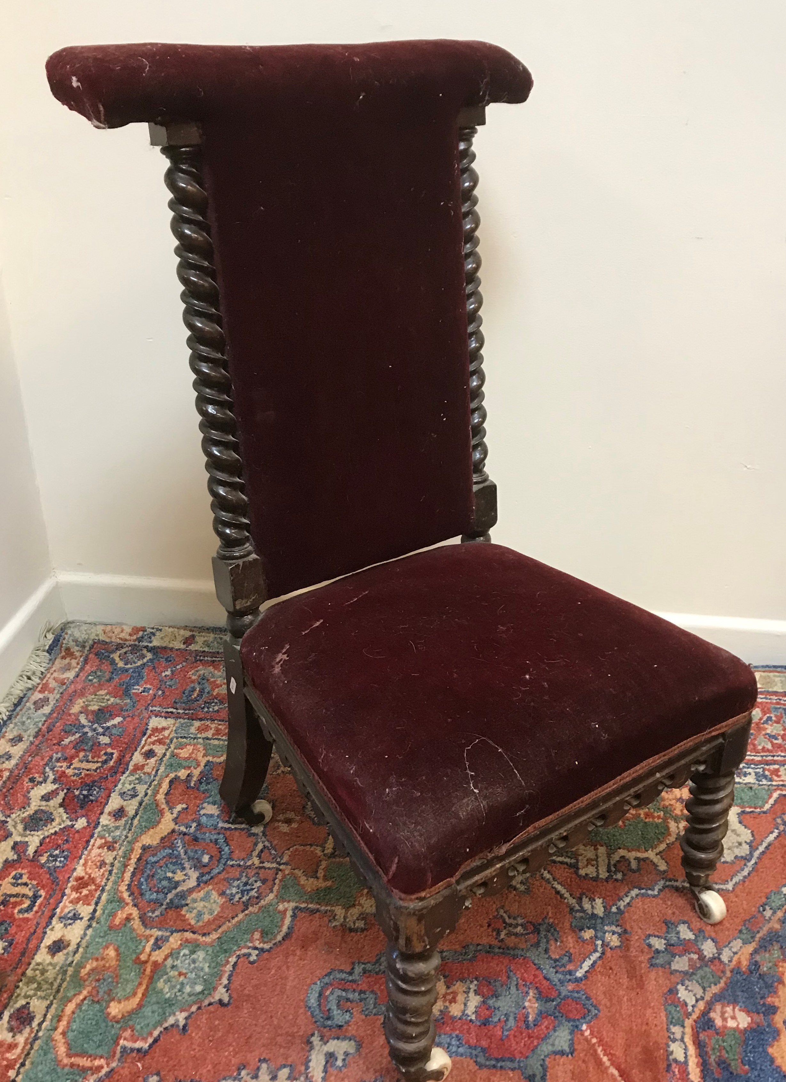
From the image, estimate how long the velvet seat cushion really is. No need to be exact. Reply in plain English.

Physically, the velvet seat cushion is about 47 centimeters in length.

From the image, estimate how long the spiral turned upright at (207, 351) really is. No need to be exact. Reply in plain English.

Physically, the spiral turned upright at (207, 351) is about 41 centimeters in length.

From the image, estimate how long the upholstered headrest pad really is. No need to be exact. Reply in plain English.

Physically, the upholstered headrest pad is about 45 centimeters in length.

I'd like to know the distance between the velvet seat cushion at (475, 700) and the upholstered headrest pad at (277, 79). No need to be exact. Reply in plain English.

From the velvet seat cushion at (475, 700) to the upholstered headrest pad at (277, 79) it is 61 centimeters.

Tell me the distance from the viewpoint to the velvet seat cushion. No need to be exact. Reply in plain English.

The velvet seat cushion appears at a camera distance of 98 centimeters.

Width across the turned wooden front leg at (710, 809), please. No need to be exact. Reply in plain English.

The estimated width of the turned wooden front leg at (710, 809) is 5 centimeters.

